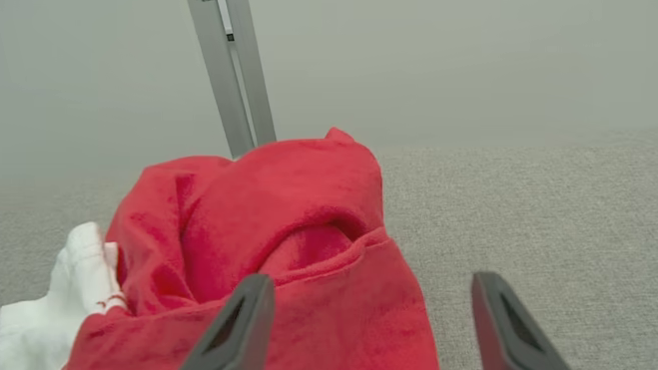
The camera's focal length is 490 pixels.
1. In terms of depth, which comes first from the camera: the spot at pixel (131, 345) or the spot at pixel (628, 330)?
spot at pixel (131, 345)
2. Work out how far the spot at pixel (62, 236) is from the spot at pixel (391, 22). Answer in centimetres. Leave out the unit.
50.9
3. Tell me the distance between the spot at pixel (131, 345) and the spot at pixel (290, 3). Answer in centimetres. Leave out the unit.
62.5
4. Need to know the nearer one: the spot at pixel (153, 38) or the spot at pixel (62, 236).
spot at pixel (62, 236)
5. Give the depth of the spot at pixel (290, 3) relative to the camera. Answer in centimetres. Leave out the unit.
70.1
